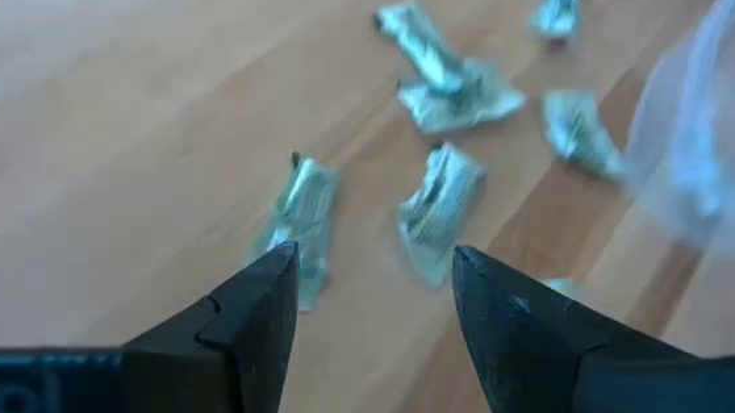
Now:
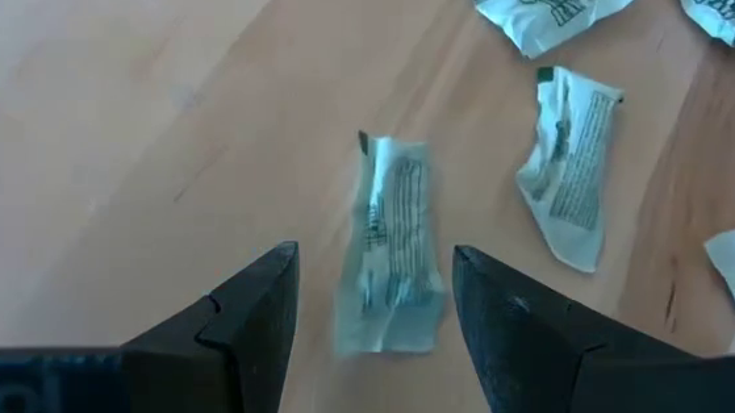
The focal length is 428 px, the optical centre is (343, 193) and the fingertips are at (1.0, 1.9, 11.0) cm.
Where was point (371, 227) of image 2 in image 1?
[283, 214]
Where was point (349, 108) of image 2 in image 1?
[292, 136]
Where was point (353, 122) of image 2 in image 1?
[292, 146]
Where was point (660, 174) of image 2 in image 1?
[504, 231]
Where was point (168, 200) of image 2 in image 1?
[142, 180]
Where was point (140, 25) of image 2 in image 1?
[161, 54]
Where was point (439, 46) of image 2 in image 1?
[366, 112]
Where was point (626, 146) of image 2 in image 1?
[483, 207]
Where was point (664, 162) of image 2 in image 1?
[509, 224]
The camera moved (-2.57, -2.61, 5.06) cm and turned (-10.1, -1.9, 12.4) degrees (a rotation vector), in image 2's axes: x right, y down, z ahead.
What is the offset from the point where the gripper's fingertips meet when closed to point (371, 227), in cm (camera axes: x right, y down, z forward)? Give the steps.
In image 1: (283, 214)
Lens distortion: small
Without the rotation = (283, 214) rotated by (10.1, 1.9, -12.4) degrees = (295, 150)
Parallax in y = 150 − 227 = -77 px
Pixels from centre = 150 − 193 = -43 px
Depth = (focal length × move down − pixels from centre × move ahead) / parallax = (428 × (-2.61) − (-43) × 5.06) / (-77) = (-1117.08 − (-217.58)) / (-77) = -899.5 / (-77) = 11.7 cm
Right of the camera = (x − centre x) × depth / focal length = (371 − 343) × 11.7 / 428 = 0.8 cm
Down from the camera = (y − centre y) × depth / focal length = (227 − 193) × 11.7 / 428 = 0.9 cm
Offset = (right, down, depth) − fingertips = (0.8, 0.9, 11.7) − (1.0, 1.9, 11.0) = (-0.2, -1.0, 0.7) cm
Between the fingers? maybe
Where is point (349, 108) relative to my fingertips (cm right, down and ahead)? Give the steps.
In image 1: (292, 136)
Lens distortion: small
Without the rotation = (292, 136) rotated by (10.1, 1.9, -12.4) degrees = (285, 69)
Parallax in x = 285 − 349 = -64 px
Pixels from centre = 285 − 343 = -58 px
Depth = (focal length × move right − pixels from centre × move ahead) / parallax = (428 × (-2.57) − (-58) × 5.06) / (-64) = (-1099.96 − (-293.48)) / (-64) = -806.48 / (-64) = 12.6 cm
Right of the camera = (x − centre x) × depth / focal length = (349 − 343) × 12.6 / 428 = 0.2 cm
Down from the camera = (y − centre y) × depth / focal length = (108 − 193) × 12.6 / 428 = -2.5 cm
Offset = (right, down, depth) − fingertips = (0.2, -2.5, 12.6) − (1.0, 1.9, 11.0) = (-0.8, -4.4, 1.6) cm
Between the fingers? no
